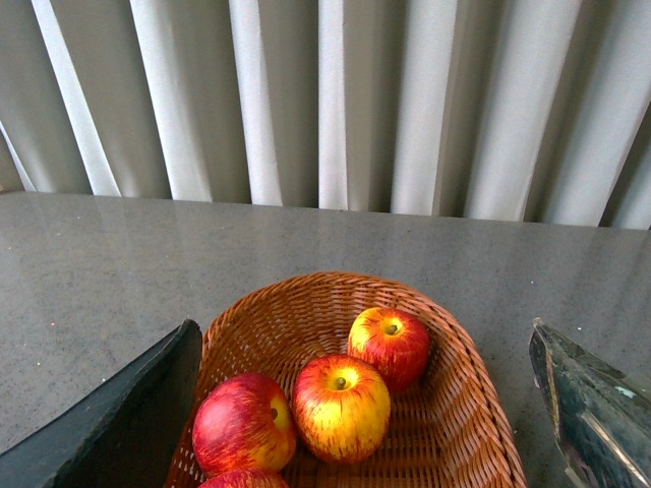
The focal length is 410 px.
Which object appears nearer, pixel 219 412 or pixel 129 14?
pixel 219 412

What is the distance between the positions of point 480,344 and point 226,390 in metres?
0.284

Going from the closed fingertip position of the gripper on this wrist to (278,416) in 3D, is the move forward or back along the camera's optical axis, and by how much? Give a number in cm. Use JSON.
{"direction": "forward", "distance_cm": 17.3}

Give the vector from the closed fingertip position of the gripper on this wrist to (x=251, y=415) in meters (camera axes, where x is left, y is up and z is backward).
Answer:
(0.055, -0.083, -0.155)

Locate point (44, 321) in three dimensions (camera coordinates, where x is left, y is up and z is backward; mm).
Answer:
(330, -84, -473)

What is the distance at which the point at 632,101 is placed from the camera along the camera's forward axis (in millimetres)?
548

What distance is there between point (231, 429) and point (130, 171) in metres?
0.605

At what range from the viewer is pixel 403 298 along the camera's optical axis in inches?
15.65

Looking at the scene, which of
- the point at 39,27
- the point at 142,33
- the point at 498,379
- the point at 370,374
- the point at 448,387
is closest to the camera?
the point at 370,374

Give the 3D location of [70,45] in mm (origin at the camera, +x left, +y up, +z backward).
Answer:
(366, 295, -579)

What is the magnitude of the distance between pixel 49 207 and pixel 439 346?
739 mm

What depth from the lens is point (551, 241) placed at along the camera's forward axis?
0.621m

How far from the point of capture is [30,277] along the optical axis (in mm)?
551

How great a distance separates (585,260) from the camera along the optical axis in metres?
0.572

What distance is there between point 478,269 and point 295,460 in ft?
1.200

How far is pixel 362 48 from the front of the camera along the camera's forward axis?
55.9 centimetres

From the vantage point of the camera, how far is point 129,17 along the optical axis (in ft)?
1.962

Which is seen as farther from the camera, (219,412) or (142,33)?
(142,33)

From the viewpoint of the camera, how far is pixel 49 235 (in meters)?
0.651

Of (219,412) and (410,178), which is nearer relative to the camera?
(219,412)

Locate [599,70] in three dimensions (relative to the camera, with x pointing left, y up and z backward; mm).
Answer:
(-385, 252, -563)

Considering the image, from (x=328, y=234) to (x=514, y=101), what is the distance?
333 millimetres

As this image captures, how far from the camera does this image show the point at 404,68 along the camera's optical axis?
586 mm

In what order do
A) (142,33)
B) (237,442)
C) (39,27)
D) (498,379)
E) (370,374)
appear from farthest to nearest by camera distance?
1. (39,27)
2. (142,33)
3. (498,379)
4. (370,374)
5. (237,442)

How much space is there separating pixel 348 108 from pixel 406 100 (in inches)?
3.49

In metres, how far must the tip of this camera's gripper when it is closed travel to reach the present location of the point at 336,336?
0.335

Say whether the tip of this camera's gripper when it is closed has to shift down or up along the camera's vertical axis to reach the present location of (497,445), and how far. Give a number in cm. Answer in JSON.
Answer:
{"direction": "down", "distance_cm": 10.4}
